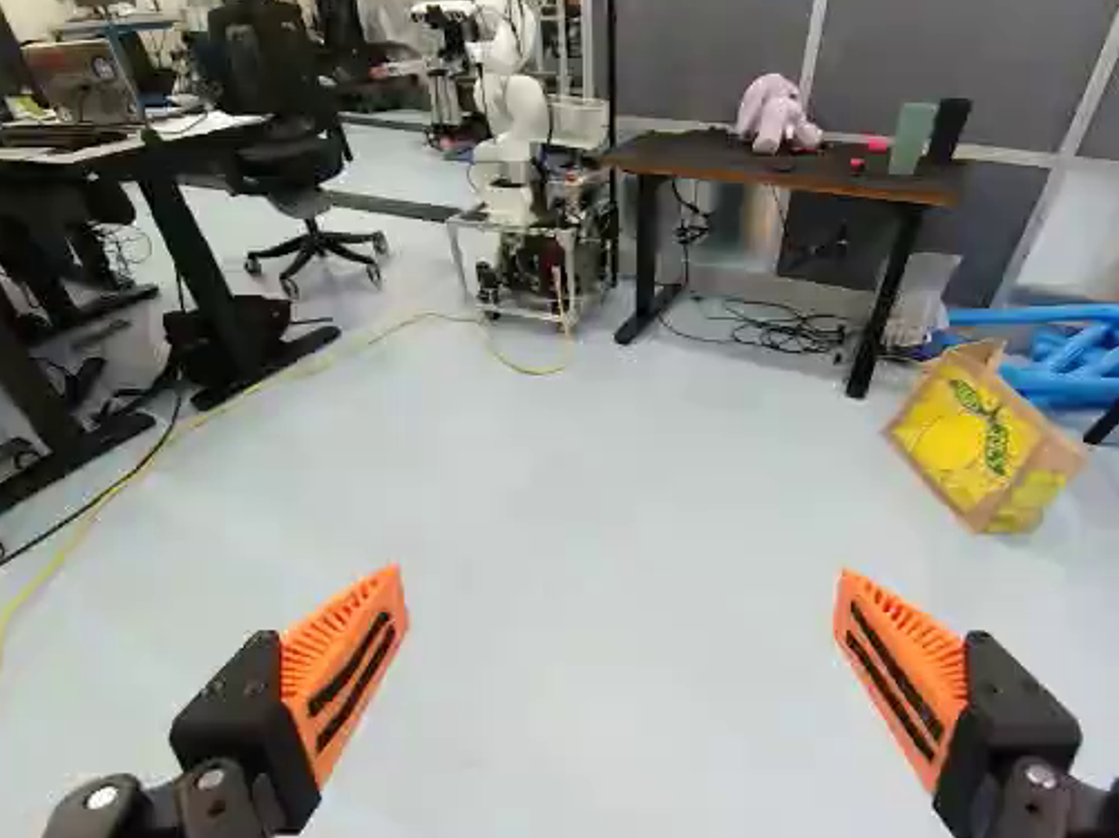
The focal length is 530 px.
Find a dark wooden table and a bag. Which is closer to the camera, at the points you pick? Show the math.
Dark wooden table: pixel (749, 159), depth ≈ 160.4 cm
Bag: pixel (986, 443), depth ≈ 131.4 cm
Compare the depths: 131.4 < 160.4
Closer: bag
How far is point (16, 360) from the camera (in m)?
1.264
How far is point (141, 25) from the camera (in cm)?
404.1
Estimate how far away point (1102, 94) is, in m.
1.524
